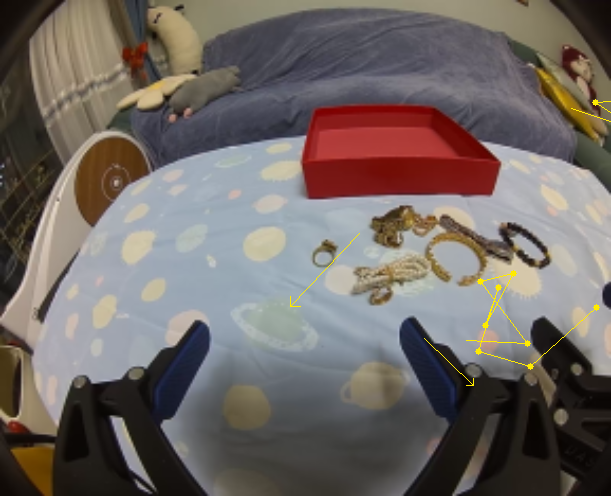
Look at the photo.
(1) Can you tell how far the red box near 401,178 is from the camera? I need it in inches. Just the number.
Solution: 9.2
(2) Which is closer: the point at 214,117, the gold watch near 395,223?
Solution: gold watch near 395,223
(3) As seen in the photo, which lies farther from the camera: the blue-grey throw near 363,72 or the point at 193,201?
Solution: blue-grey throw near 363,72
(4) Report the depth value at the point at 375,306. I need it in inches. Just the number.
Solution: 6.6
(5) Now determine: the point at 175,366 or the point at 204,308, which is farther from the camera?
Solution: point at 204,308
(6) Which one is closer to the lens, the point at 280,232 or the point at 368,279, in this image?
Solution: point at 368,279
